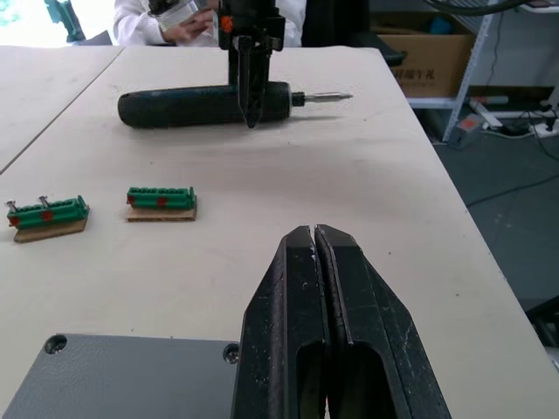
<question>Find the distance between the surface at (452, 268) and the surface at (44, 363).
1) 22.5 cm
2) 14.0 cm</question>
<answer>1) 22.5 cm</answer>
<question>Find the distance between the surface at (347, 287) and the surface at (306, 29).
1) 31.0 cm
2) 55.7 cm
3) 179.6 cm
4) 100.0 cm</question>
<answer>4) 100.0 cm</answer>
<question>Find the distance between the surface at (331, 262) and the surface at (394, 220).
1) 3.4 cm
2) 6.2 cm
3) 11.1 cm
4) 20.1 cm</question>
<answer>4) 20.1 cm</answer>
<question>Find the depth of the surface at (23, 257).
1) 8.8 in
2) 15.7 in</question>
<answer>1) 8.8 in</answer>
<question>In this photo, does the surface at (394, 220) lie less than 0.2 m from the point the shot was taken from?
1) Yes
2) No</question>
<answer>2) No</answer>
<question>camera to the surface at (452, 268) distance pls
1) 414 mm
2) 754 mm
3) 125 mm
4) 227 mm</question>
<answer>4) 227 mm</answer>
